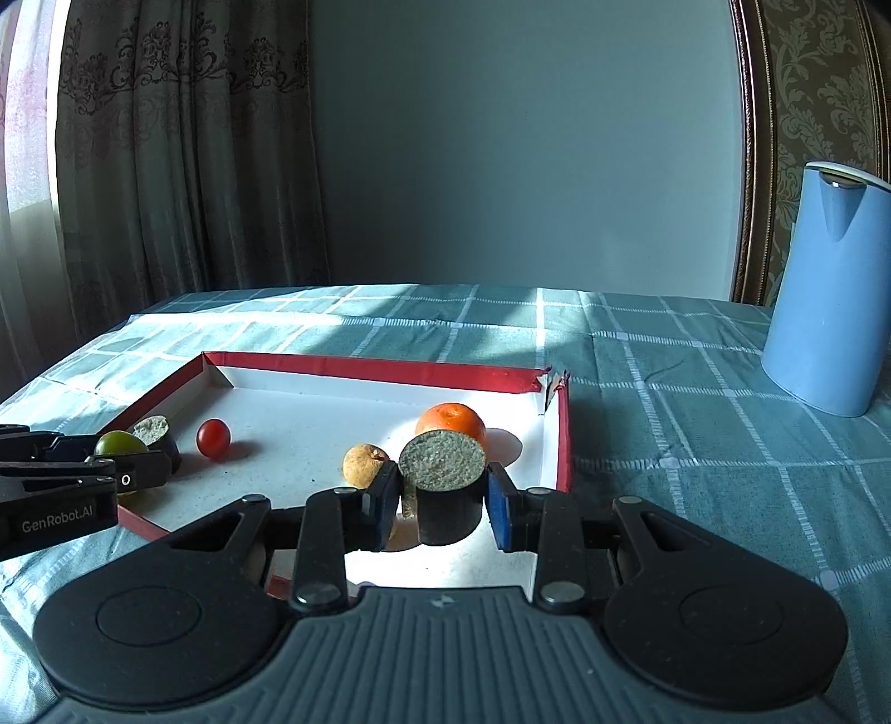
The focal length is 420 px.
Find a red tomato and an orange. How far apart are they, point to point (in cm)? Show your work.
Red tomato: at (211, 438), depth ≈ 25.5 cm
Orange: at (450, 416), depth ≈ 24.9 cm
Difference in the image plane ≈ 16.6 cm
Depth difference = 25.5 - 24.9 = 0.6 cm
Total distance = √(difference in the image plane² + depth difference²) = √(16.6² + 0.6²) = 16.6 cm
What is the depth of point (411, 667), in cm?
4.3
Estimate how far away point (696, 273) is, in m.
0.866
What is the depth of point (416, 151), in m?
1.068
